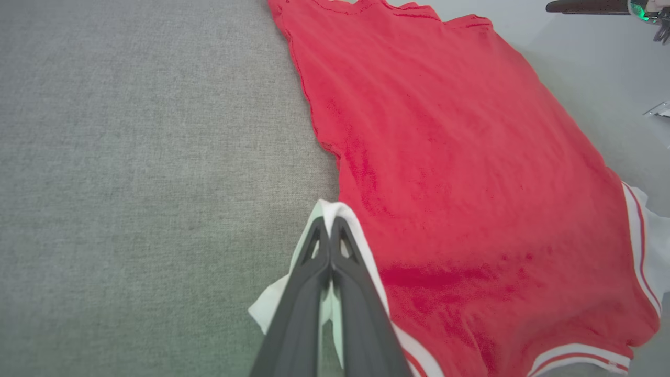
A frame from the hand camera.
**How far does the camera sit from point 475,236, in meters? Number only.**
0.190

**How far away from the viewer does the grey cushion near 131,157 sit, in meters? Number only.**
0.158

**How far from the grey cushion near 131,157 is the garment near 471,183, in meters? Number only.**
0.245

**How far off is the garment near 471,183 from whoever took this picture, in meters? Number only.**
0.208

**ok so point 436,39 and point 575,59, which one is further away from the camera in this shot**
point 575,59

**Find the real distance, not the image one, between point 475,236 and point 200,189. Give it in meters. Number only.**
0.194

